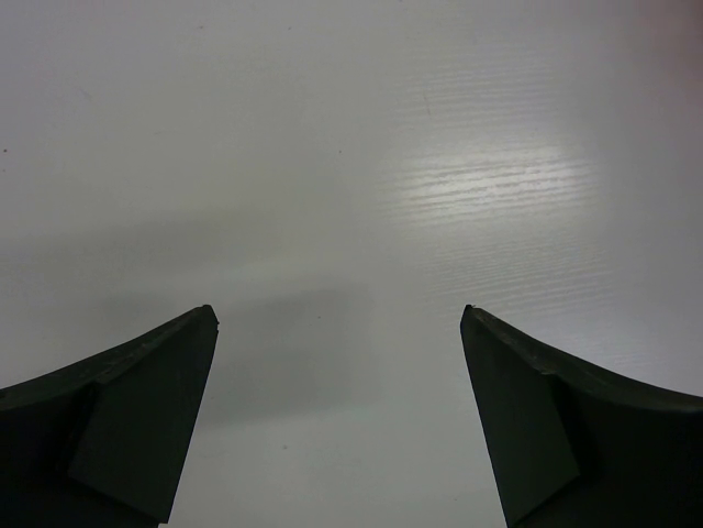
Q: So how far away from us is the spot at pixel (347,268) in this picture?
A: around 10in
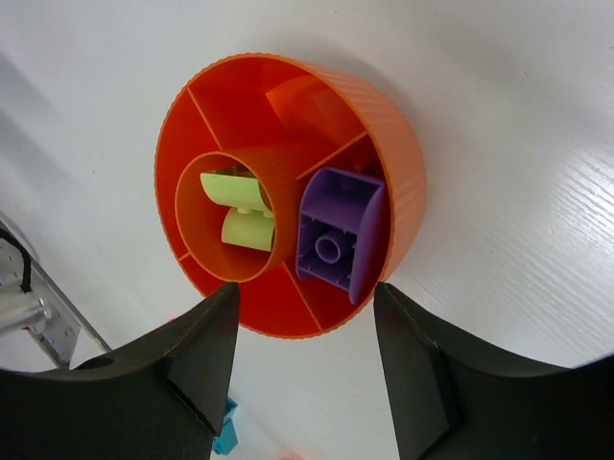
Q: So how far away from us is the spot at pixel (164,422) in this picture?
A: around 3in
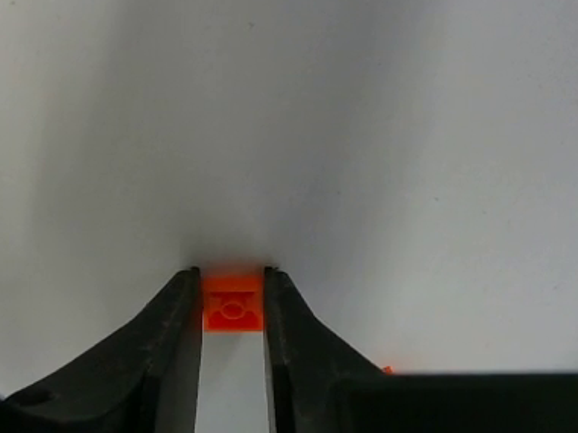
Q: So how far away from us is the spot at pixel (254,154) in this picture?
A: around 5in
